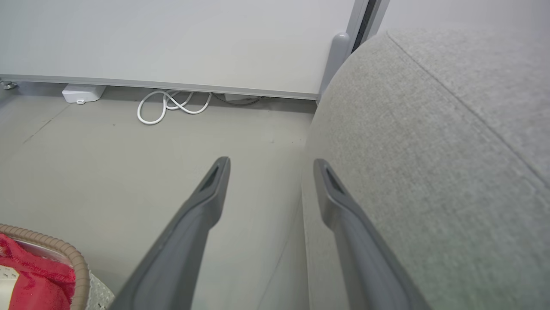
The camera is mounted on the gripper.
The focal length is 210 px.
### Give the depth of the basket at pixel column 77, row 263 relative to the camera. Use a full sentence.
Relative to the camera, the basket at pixel column 77, row 263 sits at a depth of 7.5 inches.

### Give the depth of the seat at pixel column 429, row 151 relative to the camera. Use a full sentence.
Relative to the camera, the seat at pixel column 429, row 151 sits at a depth of 4.0 inches.

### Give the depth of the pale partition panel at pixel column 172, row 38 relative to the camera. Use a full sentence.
Relative to the camera, the pale partition panel at pixel column 172, row 38 sits at a depth of 18.7 inches.

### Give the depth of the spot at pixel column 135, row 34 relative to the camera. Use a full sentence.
Relative to the camera, the spot at pixel column 135, row 34 sits at a depth of 18.4 inches.

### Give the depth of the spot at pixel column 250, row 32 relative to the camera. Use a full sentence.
Relative to the camera, the spot at pixel column 250, row 32 sits at a depth of 18.4 inches.

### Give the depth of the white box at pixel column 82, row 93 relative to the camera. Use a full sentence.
Relative to the camera, the white box at pixel column 82, row 93 sits at a depth of 22.9 inches.

